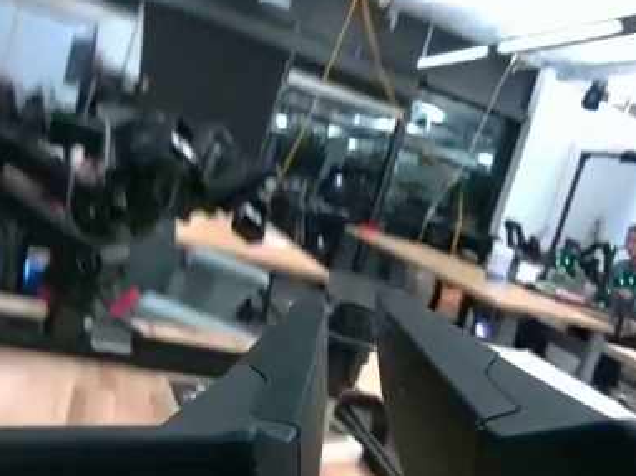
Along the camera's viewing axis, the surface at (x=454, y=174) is 4744 mm out.
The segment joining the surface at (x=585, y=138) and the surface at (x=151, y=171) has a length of 4620 mm.
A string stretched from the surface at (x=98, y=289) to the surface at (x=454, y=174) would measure 4350 mm.
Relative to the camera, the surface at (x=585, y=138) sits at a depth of 4488 mm.
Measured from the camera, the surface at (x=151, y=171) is 628 mm away.
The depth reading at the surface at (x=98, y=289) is 701 mm.
